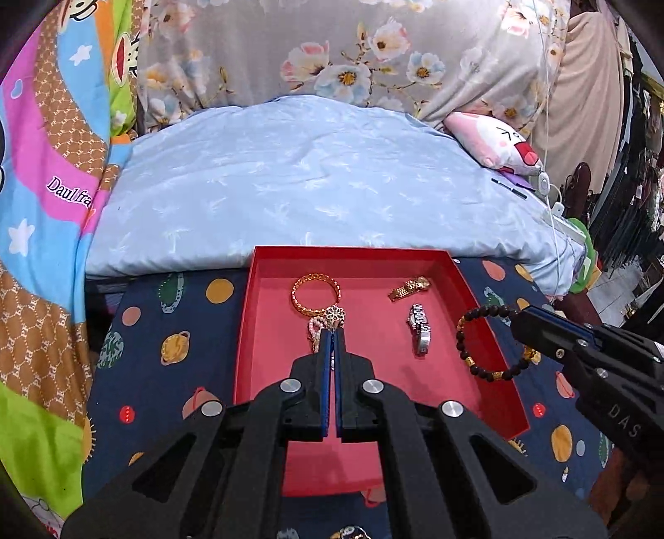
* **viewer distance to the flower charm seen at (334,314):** 27.6 centimetres
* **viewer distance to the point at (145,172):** 40.6 centimetres
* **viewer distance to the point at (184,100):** 70.3 centimetres
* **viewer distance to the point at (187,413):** 17.6 centimetres
